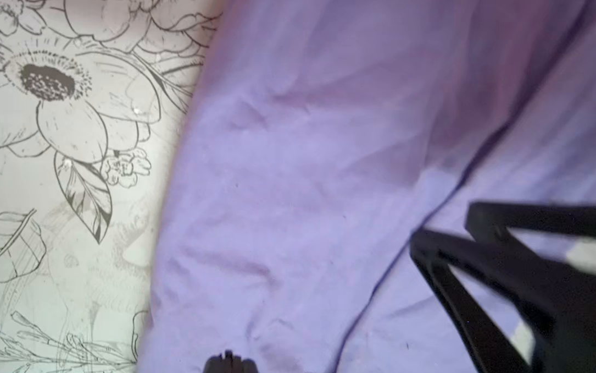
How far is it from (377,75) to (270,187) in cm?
7.2

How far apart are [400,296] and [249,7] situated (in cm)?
18.5

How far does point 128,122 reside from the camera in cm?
16.4

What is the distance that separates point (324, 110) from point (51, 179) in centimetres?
13.8

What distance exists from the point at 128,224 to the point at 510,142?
8.01 inches

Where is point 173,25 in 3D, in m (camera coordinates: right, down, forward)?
(-0.055, -0.066, 0.152)

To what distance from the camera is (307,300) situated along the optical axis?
23.2 cm

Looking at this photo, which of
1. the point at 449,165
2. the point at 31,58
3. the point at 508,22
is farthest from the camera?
the point at 449,165

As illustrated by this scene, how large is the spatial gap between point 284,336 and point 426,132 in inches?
5.63

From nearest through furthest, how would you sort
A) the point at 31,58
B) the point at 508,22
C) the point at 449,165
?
1. the point at 31,58
2. the point at 508,22
3. the point at 449,165

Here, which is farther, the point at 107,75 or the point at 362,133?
the point at 362,133

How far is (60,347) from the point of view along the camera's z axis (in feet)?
0.693

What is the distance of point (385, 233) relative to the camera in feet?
0.720

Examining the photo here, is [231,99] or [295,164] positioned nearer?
[231,99]

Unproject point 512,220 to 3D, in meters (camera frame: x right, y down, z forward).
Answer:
(0.088, 0.013, 0.176)

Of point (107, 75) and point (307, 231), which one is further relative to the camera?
point (307, 231)

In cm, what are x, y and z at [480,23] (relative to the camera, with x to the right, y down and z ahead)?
(8.2, -7.1, 18.6)

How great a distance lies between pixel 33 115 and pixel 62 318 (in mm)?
117

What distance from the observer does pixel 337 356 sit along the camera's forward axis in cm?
26.5

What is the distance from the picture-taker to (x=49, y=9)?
0.443ft

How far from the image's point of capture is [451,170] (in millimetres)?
213

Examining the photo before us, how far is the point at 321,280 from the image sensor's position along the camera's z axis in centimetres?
22.6

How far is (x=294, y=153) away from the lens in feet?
0.608
